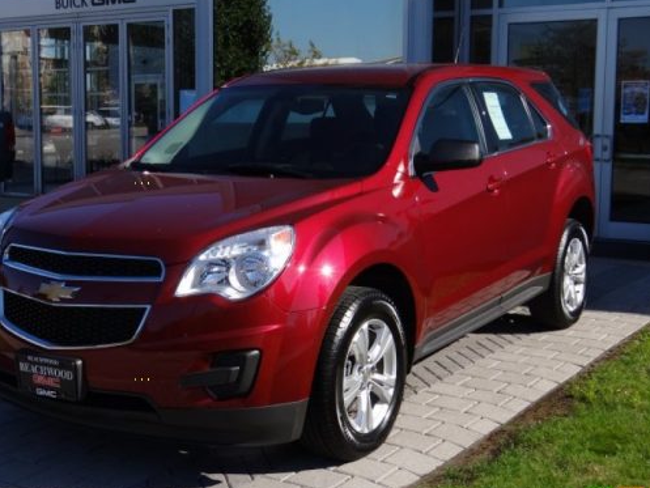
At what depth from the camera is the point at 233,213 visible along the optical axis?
160 inches

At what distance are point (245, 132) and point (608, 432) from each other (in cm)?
255

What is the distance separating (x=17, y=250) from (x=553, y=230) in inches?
144

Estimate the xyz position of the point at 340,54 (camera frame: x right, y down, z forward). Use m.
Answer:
(0.20, -2.44, 12.00)

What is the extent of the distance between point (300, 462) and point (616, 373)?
2.27 m

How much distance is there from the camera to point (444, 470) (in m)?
4.26

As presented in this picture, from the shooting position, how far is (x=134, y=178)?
4.95 metres

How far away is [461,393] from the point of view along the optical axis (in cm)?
535

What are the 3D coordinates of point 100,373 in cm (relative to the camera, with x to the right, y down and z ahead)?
(-93, 54, 384)

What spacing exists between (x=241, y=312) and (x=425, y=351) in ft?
4.78

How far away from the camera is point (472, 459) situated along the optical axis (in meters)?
4.38

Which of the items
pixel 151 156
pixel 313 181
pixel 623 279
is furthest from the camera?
pixel 623 279

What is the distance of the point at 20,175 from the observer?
16382 millimetres

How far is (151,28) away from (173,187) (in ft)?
33.4

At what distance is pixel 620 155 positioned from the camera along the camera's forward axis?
10.7 metres

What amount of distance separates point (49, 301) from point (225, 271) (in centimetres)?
80

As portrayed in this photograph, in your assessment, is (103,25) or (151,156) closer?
(151,156)

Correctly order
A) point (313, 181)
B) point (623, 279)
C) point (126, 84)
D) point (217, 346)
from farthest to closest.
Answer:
point (126, 84)
point (623, 279)
point (313, 181)
point (217, 346)

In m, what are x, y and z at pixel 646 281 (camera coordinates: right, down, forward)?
(2.86, 0.34, 8.40)

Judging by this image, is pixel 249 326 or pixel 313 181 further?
pixel 313 181

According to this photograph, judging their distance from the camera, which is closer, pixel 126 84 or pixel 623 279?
pixel 623 279

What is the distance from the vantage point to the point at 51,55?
51.0 ft

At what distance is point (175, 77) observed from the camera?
1372 centimetres
